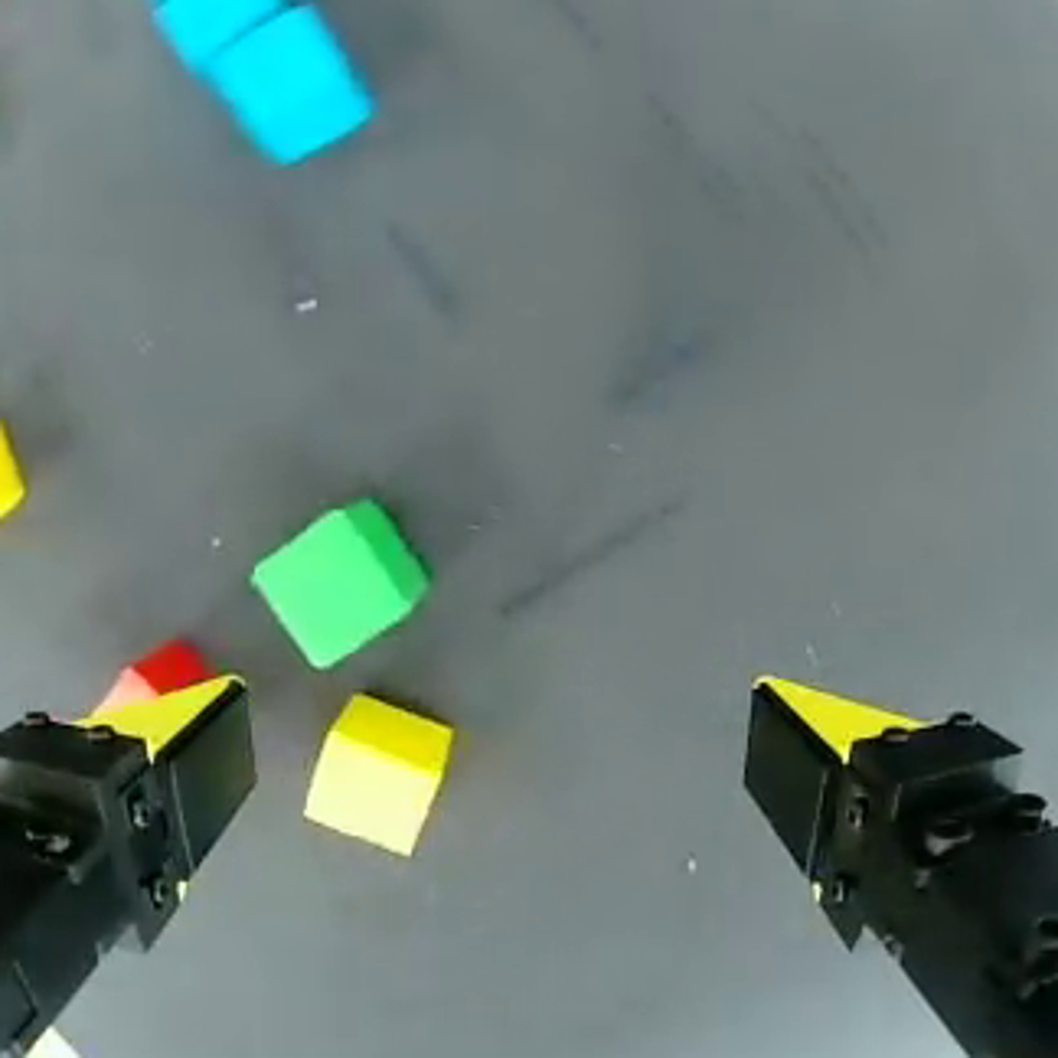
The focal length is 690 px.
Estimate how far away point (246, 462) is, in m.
0.19
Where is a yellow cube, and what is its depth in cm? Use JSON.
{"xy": [383, 762], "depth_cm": 15.8}
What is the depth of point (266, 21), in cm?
15.8
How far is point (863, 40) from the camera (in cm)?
17.9
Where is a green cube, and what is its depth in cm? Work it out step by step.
Pixel: (347, 576)
Edge pixels: (306, 531), (379, 631)
Size in pixels = √((379 - 306)² + (631 - 531)²) = 124 px
Physical size ≈ 2.9 cm
Distance = focal length · physical size / size in pixels = 690 · 2.9 / 124 = 16.1 cm
